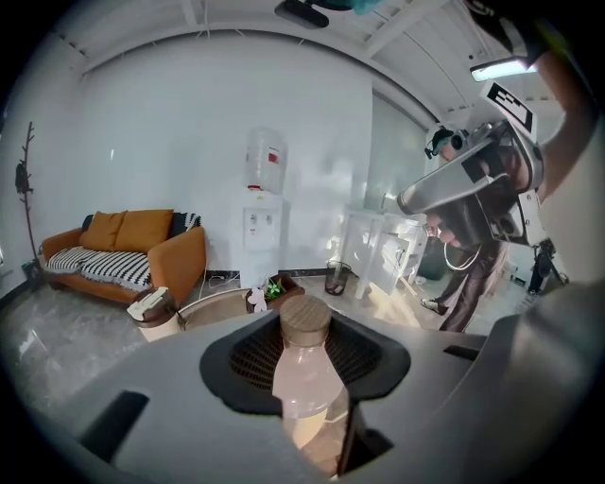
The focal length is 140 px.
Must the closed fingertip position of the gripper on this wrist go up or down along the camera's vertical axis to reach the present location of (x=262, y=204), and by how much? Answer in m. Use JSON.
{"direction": "up", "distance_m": 0.300}

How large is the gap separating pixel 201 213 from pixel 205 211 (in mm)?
40

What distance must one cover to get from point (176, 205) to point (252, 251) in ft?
2.807

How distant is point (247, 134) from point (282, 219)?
2.747ft

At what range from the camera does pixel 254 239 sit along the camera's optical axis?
1.009 meters

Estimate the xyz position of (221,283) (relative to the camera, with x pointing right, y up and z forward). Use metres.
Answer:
(-0.783, -0.419, 1.251)

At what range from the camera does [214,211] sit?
113.6 centimetres

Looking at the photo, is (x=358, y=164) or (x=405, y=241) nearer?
(x=405, y=241)

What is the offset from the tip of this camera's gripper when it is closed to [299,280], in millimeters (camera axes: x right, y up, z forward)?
(-40, -381, 1396)

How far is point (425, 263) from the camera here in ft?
5.307

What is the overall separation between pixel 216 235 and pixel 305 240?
2.824 ft

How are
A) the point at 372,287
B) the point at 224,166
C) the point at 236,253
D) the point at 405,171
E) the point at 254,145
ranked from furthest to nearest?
the point at 405,171 > the point at 372,287 > the point at 236,253 > the point at 224,166 > the point at 254,145

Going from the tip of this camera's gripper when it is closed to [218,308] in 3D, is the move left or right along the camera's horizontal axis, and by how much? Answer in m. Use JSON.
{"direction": "left", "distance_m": 0.307}

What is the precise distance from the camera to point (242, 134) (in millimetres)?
1020

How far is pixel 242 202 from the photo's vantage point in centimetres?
91.4

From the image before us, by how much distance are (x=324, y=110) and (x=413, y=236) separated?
1594 millimetres

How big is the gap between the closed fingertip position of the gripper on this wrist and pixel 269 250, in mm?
983

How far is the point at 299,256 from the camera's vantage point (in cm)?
148.5

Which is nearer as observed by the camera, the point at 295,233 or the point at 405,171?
the point at 295,233

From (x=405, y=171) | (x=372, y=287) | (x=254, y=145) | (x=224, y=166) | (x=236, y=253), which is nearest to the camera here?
(x=254, y=145)

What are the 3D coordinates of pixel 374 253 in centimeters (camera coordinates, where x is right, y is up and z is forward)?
(63.0, -11.9, 115.8)

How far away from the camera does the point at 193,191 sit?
3.394 feet

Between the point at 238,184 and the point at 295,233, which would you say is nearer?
the point at 238,184

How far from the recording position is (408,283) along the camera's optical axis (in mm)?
1572

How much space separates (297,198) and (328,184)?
0.350 meters

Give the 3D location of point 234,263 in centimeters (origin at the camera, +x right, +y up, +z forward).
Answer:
(-66.1, -22.8, 131.7)

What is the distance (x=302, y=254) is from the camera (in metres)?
1.487
